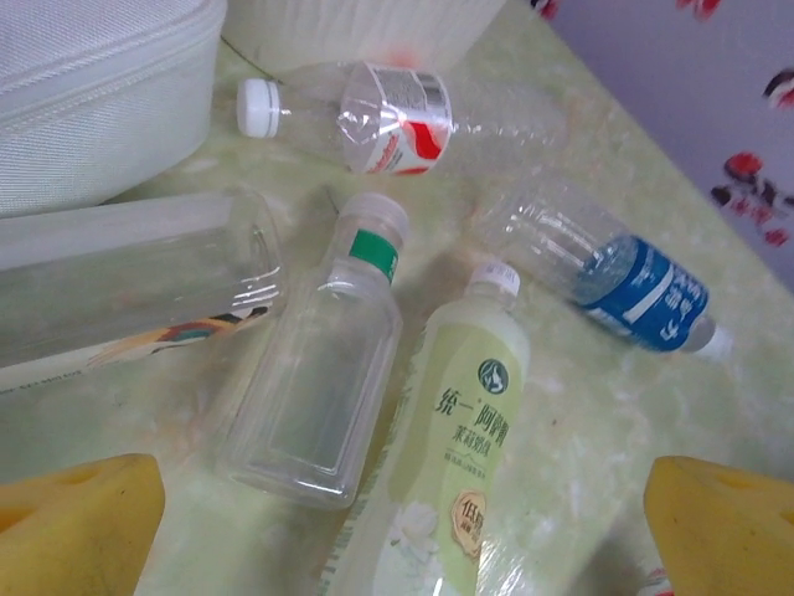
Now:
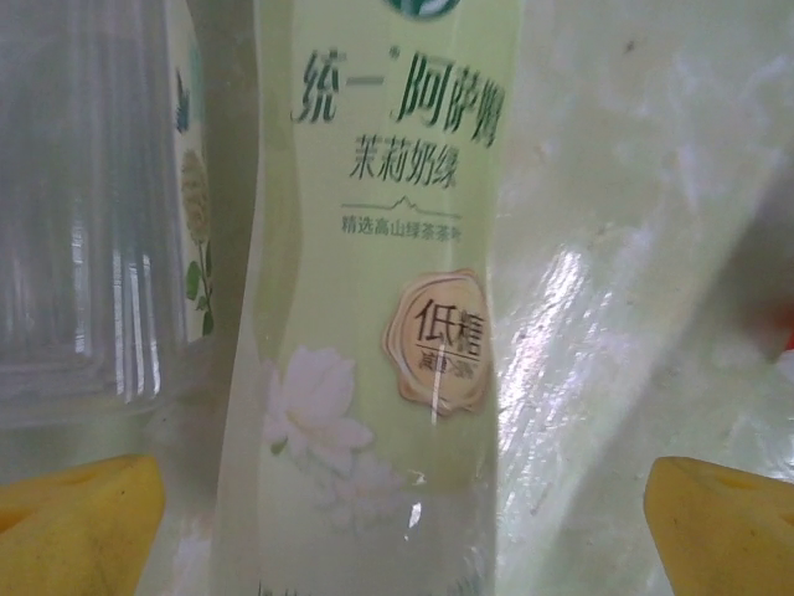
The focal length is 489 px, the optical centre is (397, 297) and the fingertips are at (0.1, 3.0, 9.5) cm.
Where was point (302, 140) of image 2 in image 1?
[435, 417]
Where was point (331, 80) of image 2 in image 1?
[453, 400]
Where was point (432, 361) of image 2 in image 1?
[465, 526]
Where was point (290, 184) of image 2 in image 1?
[425, 432]
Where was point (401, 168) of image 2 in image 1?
[471, 442]
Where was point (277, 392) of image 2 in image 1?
[399, 518]
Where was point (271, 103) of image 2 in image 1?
[423, 398]
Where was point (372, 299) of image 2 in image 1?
[449, 490]
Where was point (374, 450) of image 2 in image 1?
[437, 555]
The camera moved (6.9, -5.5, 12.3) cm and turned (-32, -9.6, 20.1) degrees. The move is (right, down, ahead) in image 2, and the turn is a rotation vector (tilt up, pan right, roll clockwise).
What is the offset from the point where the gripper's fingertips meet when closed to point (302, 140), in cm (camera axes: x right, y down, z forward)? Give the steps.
In image 1: (435, 417)
Lens distortion: small
Corrected for the turn = (435, 417) rotated by (32, 9.6, -20.1) degrees = (514, 103)
Disparity in x = 514 - 302 = 212 px
Pixels from centre = 514 - 397 = 117 px
Depth = (focal length * move right - pixels from centre * move ahead) / disparity = (489 * 6.9 - 117 * 12.3) / 212 = (3374.1 - 1439.1) / 212 = 1935 / 212 = 9.1 cm
Right of the camera = (x - centre x) * depth / focal length = (302 - 397) * 9.1 / 489 = -1.8 cm
Down from the camera = (y - centre y) * depth / focal length = (140 - 297) * 9.1 / 489 = -2.9 cm
From the fingertips = (right, down, depth) - fingertips = (-1.8, -2.9, 9.1) - (0.1, 3.0, 9.5) = (-1.9, -5.9, -0.4) cm
Between the fingers? no
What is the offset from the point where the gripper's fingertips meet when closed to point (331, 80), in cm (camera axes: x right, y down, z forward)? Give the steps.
In image 1: (453, 400)
Lens distortion: small
Corrected for the turn = (453, 400) rotated by (32, 9.6, -20.1) degrees = (528, 77)
Disparity in x = 528 - 331 = 197 px
Pixels from centre = 528 - 397 = 131 px
Depth = (focal length * move right - pixels from centre * move ahead) / disparity = (489 * 6.9 - 131 * 12.3) / 197 = (3374.1 - 1611.3) / 197 = 1762.8 / 197 = 8.9 cm
Right of the camera = (x - centre x) * depth / focal length = (331 - 397) * 8.9 / 489 = -1.2 cm
Down from the camera = (y - centre y) * depth / focal length = (80 - 297) * 8.9 / 489 = -3.9 cm
From the fingertips = (right, down, depth) - fingertips = (-1.2, -3.9, 8.9) - (0.1, 3.0, 9.5) = (-1.3, -6.9, -0.6) cm
Between the fingers? no
